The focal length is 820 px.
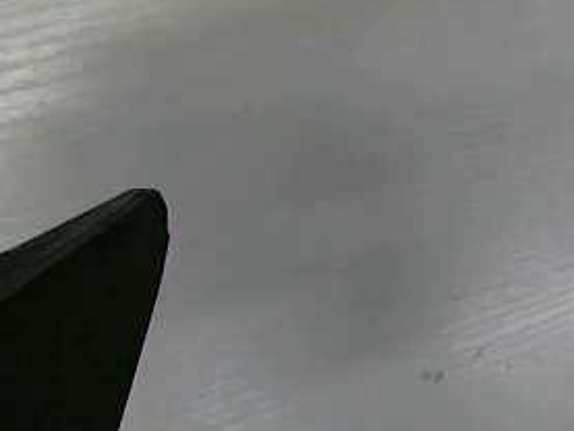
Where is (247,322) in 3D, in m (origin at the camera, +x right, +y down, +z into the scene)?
(-0.013, 0.038, 0.302)

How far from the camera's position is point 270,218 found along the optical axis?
0.298 metres

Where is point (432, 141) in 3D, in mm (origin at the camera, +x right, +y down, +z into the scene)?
(55, -28, 305)

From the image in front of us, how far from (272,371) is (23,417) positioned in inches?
7.99

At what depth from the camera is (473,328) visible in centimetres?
32.1

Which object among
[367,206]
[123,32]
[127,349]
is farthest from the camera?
[367,206]

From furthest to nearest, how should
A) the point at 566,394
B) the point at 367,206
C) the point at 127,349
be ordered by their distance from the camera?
the point at 566,394, the point at 367,206, the point at 127,349

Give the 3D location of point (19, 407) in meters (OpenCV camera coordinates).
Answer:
(-0.032, 0.023, 0.107)

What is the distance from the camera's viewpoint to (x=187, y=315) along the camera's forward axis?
0.976 feet

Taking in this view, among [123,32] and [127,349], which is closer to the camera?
[127,349]

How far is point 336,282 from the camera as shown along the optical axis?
0.306 m

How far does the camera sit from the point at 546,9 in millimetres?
306

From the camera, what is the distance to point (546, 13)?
306mm

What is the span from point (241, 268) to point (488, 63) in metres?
0.120

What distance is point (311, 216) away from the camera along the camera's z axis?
0.986ft

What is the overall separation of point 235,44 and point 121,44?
0.038 meters

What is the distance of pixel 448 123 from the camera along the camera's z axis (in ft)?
1.002

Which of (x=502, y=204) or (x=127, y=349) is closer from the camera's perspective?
(x=127, y=349)

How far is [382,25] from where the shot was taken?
0.294 metres

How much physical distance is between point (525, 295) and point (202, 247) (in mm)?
130

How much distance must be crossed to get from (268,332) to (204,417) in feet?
0.120

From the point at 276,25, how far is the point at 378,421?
0.504ft
